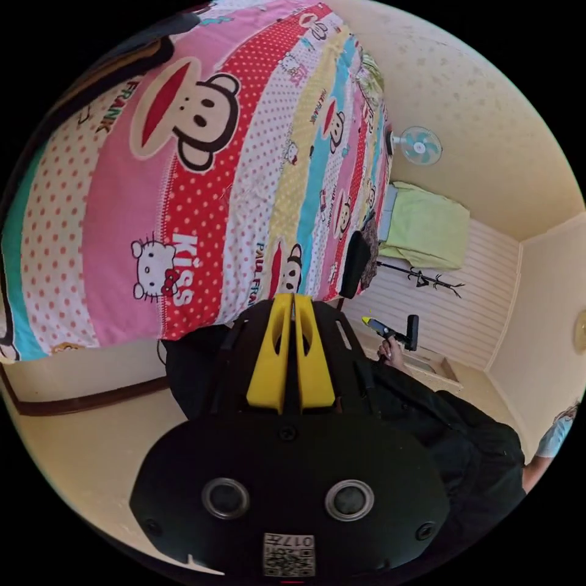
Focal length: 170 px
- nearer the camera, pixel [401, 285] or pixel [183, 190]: pixel [183, 190]
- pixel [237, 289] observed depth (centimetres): 34.0
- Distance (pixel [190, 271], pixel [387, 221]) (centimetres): 245.9
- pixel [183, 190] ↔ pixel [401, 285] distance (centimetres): 282.5
